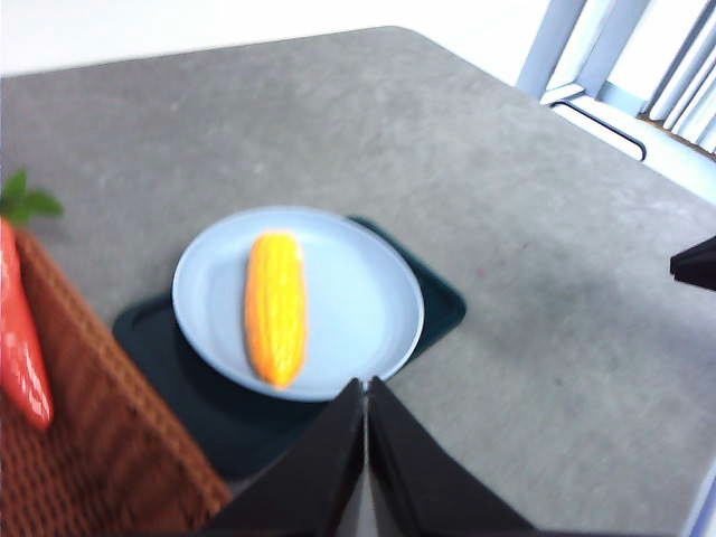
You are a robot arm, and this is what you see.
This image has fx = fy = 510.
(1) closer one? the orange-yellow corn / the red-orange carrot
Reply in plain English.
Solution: Looking at the orange-yellow corn and the red-orange carrot, what sits nearer the lens is the red-orange carrot.
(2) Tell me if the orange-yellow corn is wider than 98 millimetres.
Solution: nope
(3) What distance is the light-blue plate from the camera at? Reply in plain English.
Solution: Relative to the camera, the light-blue plate sits at a depth of 454 millimetres.
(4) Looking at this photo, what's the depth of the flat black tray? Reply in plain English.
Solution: The camera's distance to the flat black tray comes out to 371 millimetres.
